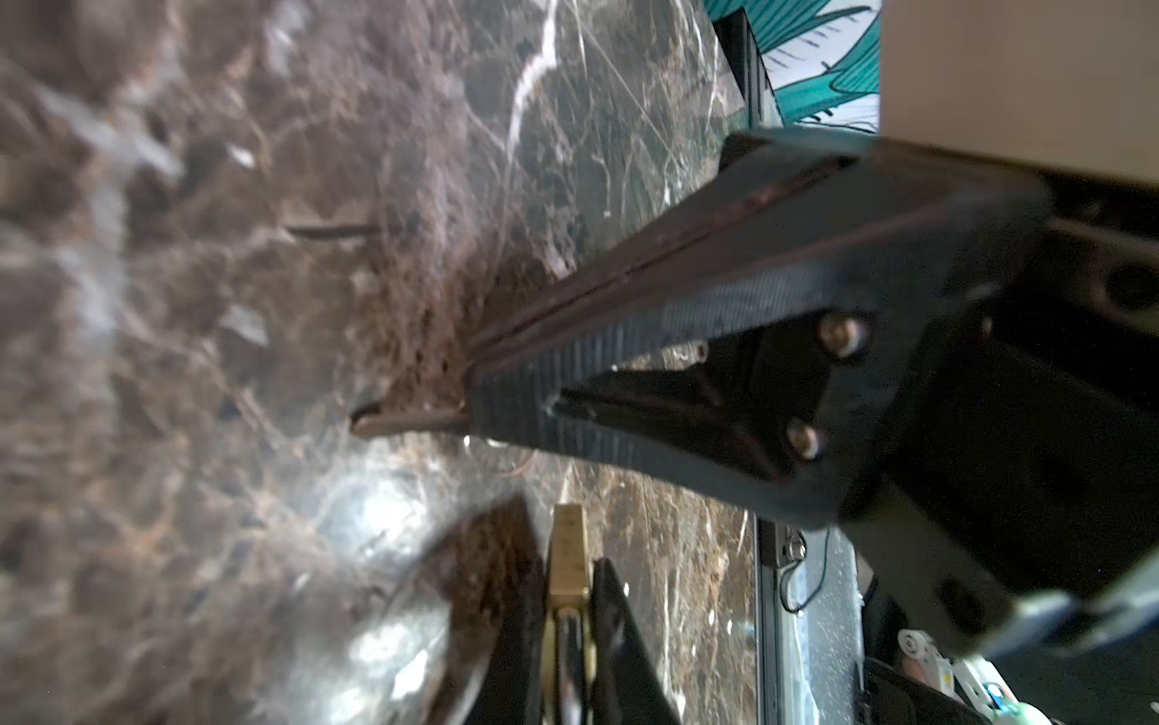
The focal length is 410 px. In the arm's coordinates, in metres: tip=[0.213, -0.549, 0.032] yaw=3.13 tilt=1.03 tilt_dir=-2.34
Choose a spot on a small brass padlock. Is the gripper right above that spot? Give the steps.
Small brass padlock: pixel (568, 542)
Spot straight below the gripper: (526, 574)
Error right in the image ≈ -0.006 m (measured parallel to the ground, though from here the point appears right of the landing spot)
Error up in the image ≈ 0.010 m
Image right, in the arm's axes = (cos(yaw), sin(yaw)) = (cos(3.13), sin(3.13)) = (-1.000, 0.012)
Image up, in the arm's axes = (-sin(yaw), cos(yaw)) = (-0.012, -1.000)
Move = error right * image right + error up * image up = -0.006 * (-1.000, 0.012) + 0.010 * (-0.012, -1.000) = (0.006, -0.010) m
Goal = tip + move = (0.213, -0.549) + (0.006, -0.010) = (0.219, -0.559) m
Distance to move = sqrt(0.006^2 + (-0.010)^2) = 0.012 m
Lined up (within 0.02 m)? 0.012 < 0.02, so yes
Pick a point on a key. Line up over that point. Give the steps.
Key: pixel (408, 418)
Spot straight below the gripper: (526, 574)
Error right in the image ≈ -0.038 m
Error up in the image ≈ 0.034 m
Image right, in the arm's axes = (cos(yaw), sin(yaw)) = (cos(3.13), sin(3.13)) = (-1.000, 0.012)
Image up, in the arm's axes = (-sin(yaw), cos(yaw)) = (-0.012, -1.000)
Move = error right * image right + error up * image up = -0.038 * (-1.000, 0.012) + 0.034 * (-0.012, -1.000) = (0.038, -0.034) m
Goal = tip + move = (0.213, -0.549) + (0.038, -0.034) = (0.251, -0.583) m
Distance to move = sqrt(0.038^2 + (-0.034)^2) = 0.051 m
Already lined up (within 0.02 m)? 0.051 >= 0.02, so no
